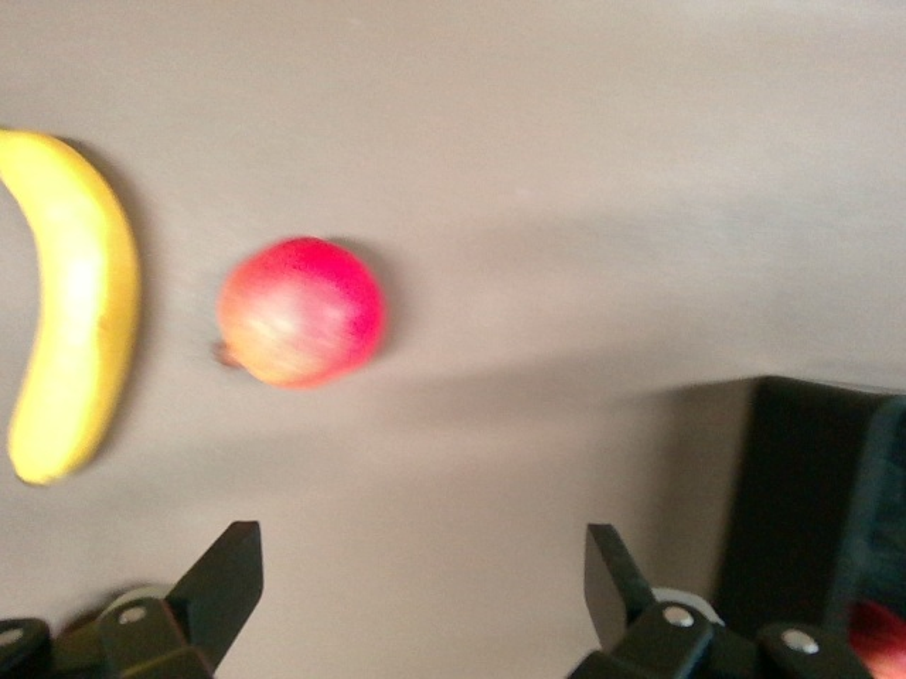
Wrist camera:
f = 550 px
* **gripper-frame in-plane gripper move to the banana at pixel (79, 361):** Left 7in and up 2in
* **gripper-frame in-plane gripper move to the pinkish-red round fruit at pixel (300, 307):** Left 2in and up 3in
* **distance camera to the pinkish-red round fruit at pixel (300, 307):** 10in
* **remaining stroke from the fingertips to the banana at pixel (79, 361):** 4in
